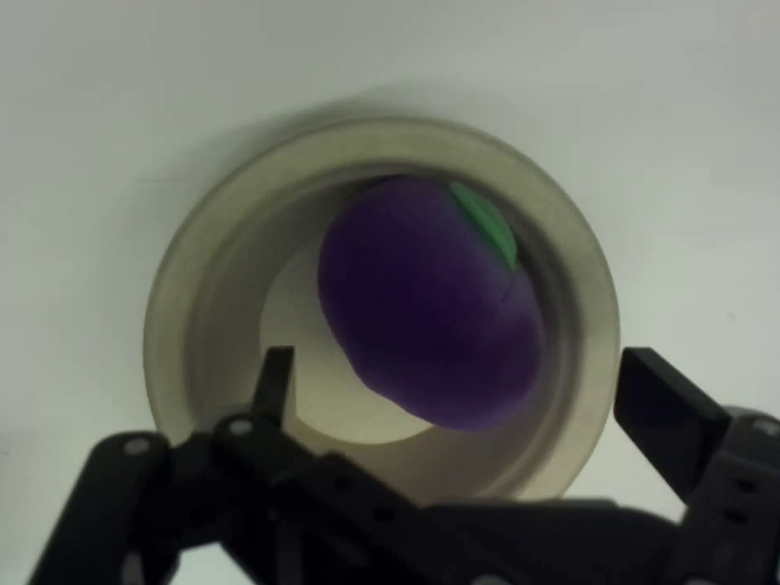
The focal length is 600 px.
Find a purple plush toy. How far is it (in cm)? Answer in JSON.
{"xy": [425, 285], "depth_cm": 16.9}
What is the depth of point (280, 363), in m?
0.14
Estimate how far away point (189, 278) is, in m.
0.19
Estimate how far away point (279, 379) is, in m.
0.14
